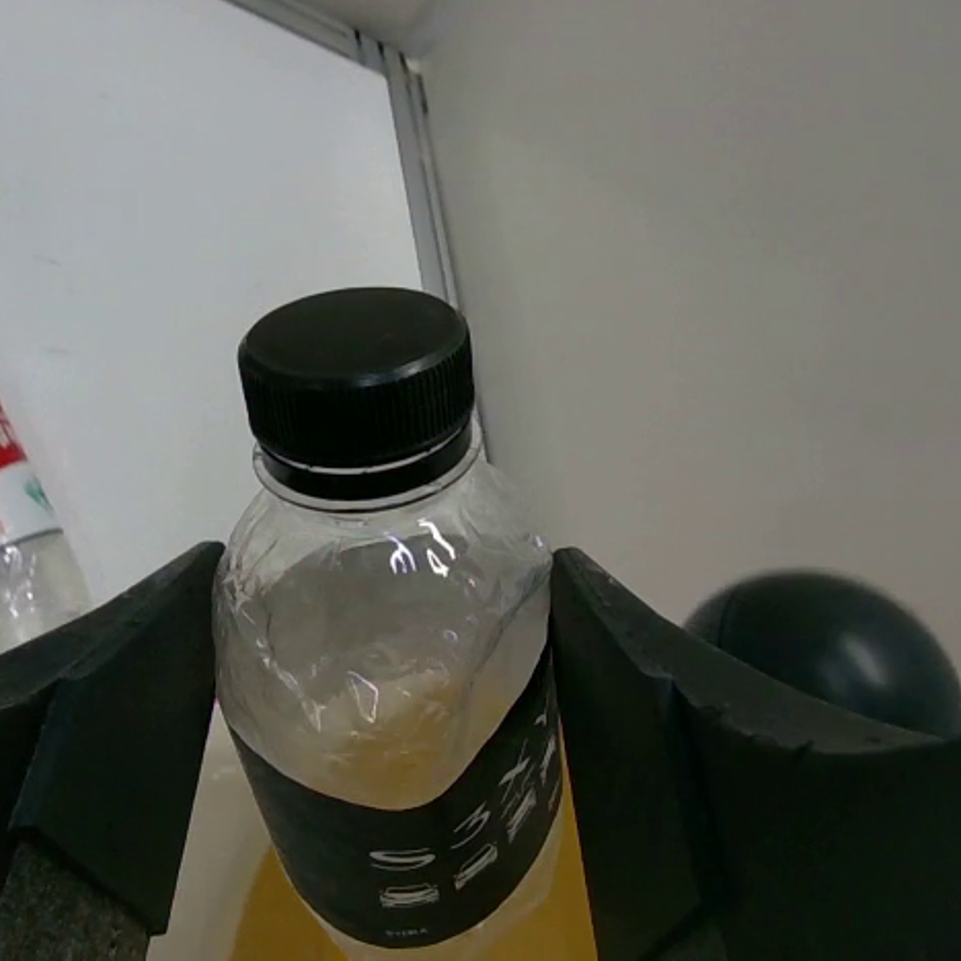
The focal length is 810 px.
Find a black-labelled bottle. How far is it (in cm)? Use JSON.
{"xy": [389, 693], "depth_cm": 11.6}
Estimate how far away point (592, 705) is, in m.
0.11
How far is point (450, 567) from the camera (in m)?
0.12
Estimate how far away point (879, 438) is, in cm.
46.6
